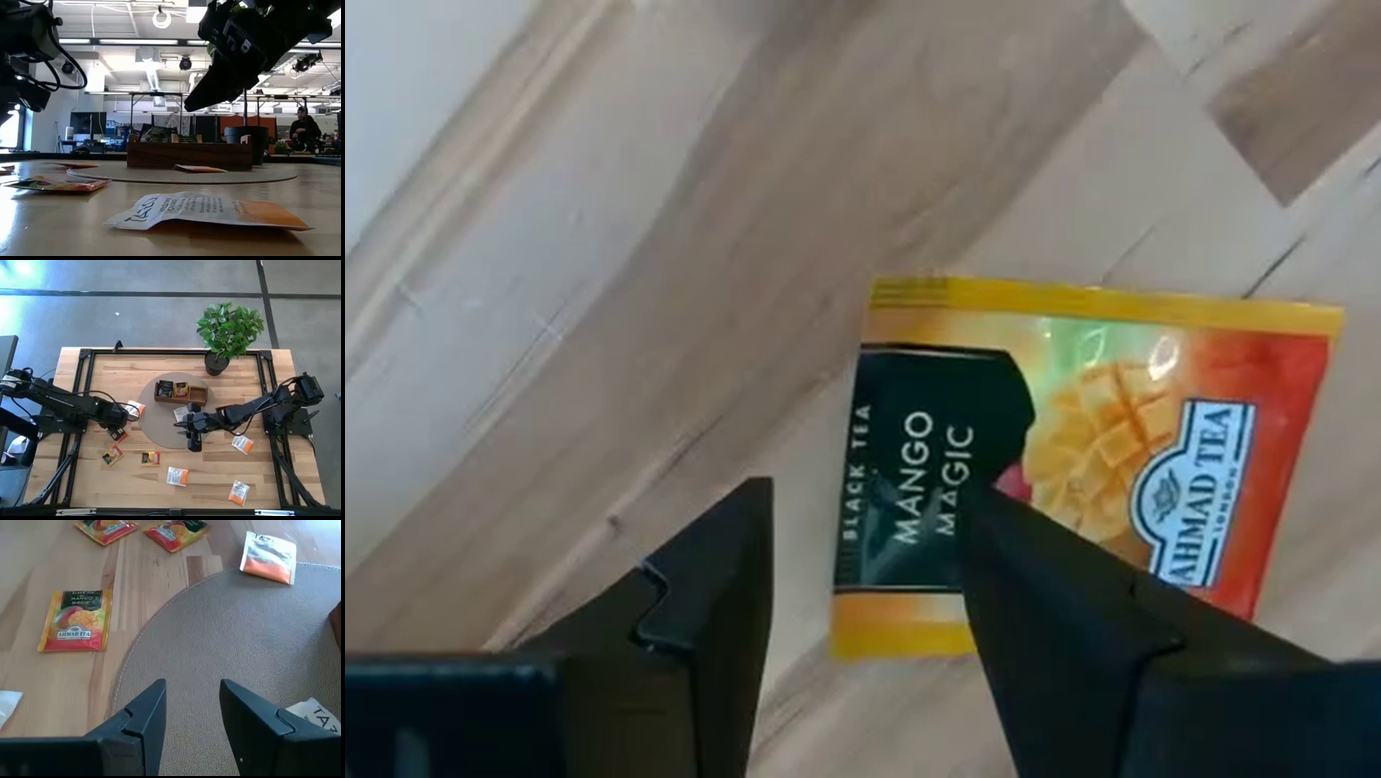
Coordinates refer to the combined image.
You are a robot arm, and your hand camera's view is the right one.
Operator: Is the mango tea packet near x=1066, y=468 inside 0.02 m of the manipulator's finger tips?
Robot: no
